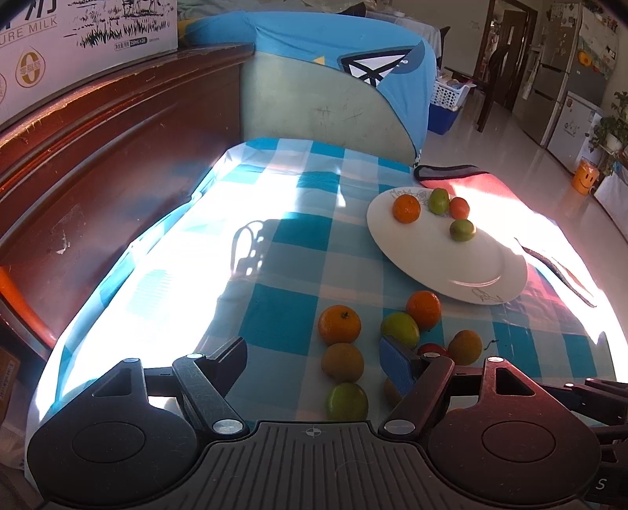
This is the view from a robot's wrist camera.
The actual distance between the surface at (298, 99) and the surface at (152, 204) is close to 29.4 cm.
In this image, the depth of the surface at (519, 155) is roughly 169.9 cm.
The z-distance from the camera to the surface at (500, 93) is 310.9 cm.
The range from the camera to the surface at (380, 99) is 39.3 cm.
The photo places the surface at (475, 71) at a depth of 313.5 cm.
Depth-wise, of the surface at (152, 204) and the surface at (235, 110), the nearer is the surface at (152, 204).
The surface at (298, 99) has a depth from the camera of 41.8 cm.
